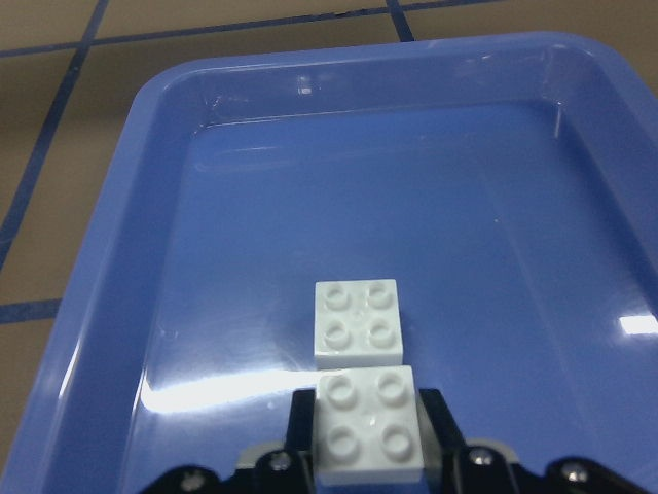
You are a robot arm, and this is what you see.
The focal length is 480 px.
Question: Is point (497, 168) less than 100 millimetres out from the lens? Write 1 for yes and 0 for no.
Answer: 0

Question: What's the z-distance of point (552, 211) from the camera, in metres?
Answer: 0.231

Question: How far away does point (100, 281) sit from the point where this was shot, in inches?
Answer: 7.3

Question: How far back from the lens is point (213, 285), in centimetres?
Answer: 21.7

